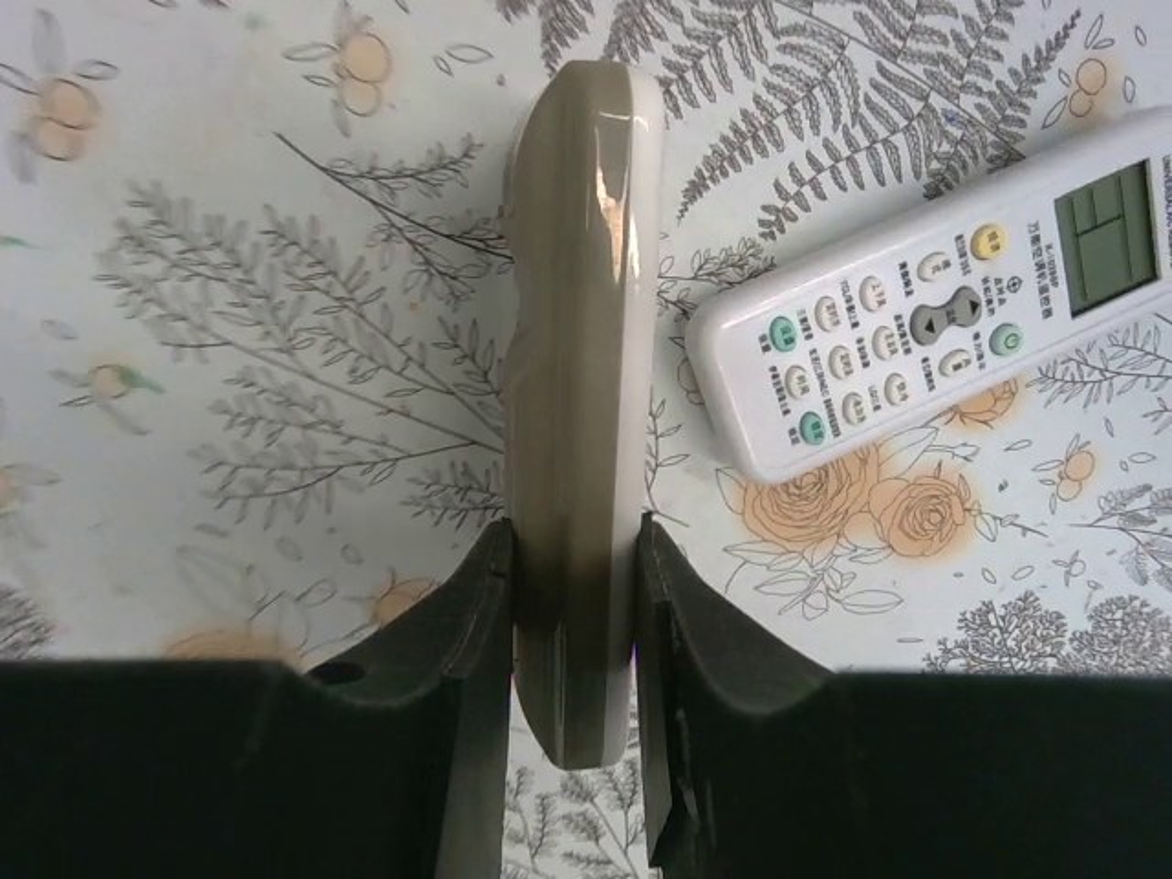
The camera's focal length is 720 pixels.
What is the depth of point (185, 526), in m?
0.18
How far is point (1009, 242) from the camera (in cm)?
16.8
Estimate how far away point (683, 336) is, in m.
0.18
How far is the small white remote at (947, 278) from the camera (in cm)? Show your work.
Real span: about 4.8 cm
Endpoints: (917, 209), (994, 384)
Apparent span = sqrt((994 - 917)^2 + (384 - 209)^2) = 191 px
Distance = focal length * real span / apparent span = 720 * 4.8 / 191 = 18.1 cm
